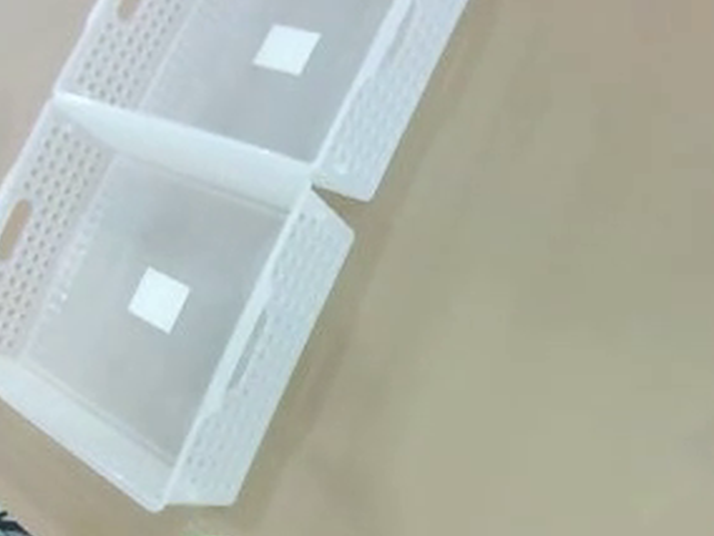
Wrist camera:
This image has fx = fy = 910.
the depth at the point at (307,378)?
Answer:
0.569 meters
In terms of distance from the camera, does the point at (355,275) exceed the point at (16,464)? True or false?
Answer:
false
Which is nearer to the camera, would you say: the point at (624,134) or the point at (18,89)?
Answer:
the point at (624,134)
